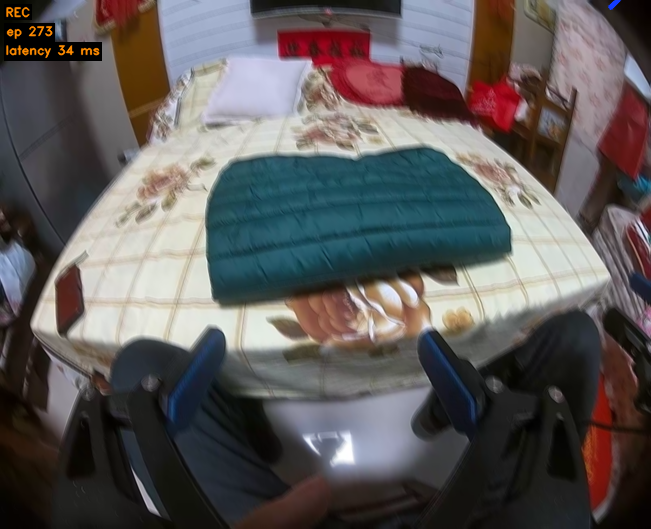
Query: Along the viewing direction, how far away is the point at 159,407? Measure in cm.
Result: 6.0 centimetres
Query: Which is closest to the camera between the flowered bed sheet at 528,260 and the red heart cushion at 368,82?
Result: the flowered bed sheet
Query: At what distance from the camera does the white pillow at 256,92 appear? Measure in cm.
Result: 75.3 centimetres
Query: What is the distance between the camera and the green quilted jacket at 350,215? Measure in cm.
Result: 30.2 centimetres
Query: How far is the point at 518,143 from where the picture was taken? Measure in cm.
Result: 96.3 centimetres
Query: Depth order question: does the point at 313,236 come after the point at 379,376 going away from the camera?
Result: no
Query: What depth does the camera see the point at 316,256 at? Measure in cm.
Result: 28.3 centimetres
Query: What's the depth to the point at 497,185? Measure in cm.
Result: 51.4 centimetres
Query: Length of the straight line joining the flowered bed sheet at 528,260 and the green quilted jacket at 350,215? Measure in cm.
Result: 35.3 centimetres
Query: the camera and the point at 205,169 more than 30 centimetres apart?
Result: yes
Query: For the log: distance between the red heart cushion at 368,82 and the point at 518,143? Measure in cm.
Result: 90.7 centimetres
